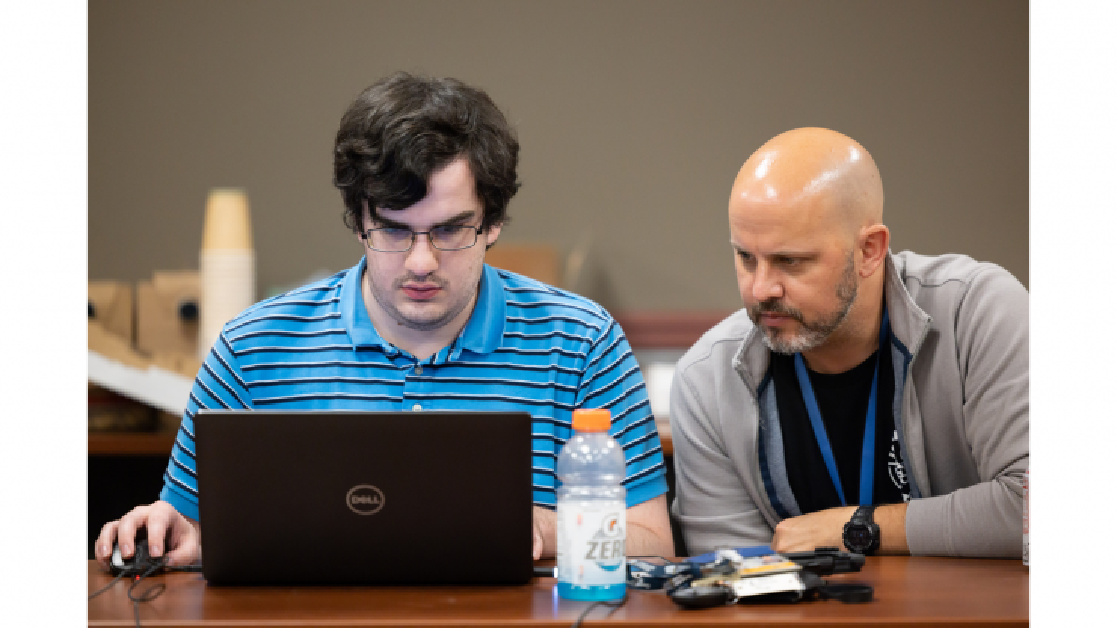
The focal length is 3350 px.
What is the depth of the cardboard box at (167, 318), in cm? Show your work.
Opposite edges: (168, 270), (168, 351)
Physical size ≈ 15.8 cm
Apparent size = 351 - 270 = 81 px
Depth = focal length * physical size / apparent size = 3350 * 15.8 / 81 = 653.5 cm
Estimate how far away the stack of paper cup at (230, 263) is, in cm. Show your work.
Opposite edges: (212, 190), (208, 352)
Physical size ≈ 31.2 cm
Apparent size = sqrt((212 - 208)^2 + (352 - 190)^2) = 162 px
Depth = focal length * physical size / apparent size = 3350 * 31.2 / 162 = 645.2 cm
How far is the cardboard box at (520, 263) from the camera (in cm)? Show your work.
Opposite edges: (487, 250), (561, 273)
Physical size ≈ 15.2 cm
Apparent size = sqrt((561 - 487)^2 + (273 - 250)^2) = 77 px
Depth = focal length * physical size / apparent size = 3350 * 15.2 / 77 = 661.3 cm
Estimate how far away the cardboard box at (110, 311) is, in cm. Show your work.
Opposite edges: (128, 283), (128, 342)
Physical size ≈ 11.7 cm
Apparent size = 342 - 283 = 59 px
Depth = focal length * physical size / apparent size = 3350 * 11.7 / 59 = 664.3 cm
